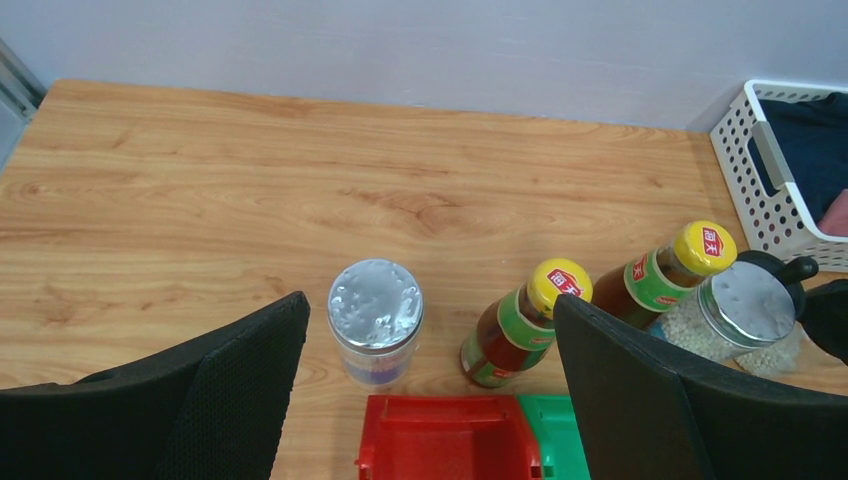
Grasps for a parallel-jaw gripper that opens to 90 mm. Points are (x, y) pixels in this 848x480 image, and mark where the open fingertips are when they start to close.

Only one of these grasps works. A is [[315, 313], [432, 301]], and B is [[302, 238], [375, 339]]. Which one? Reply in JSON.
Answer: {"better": "A", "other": "finger_hits_object"}

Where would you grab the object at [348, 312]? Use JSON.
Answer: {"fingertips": [[315, 322], [435, 316]]}

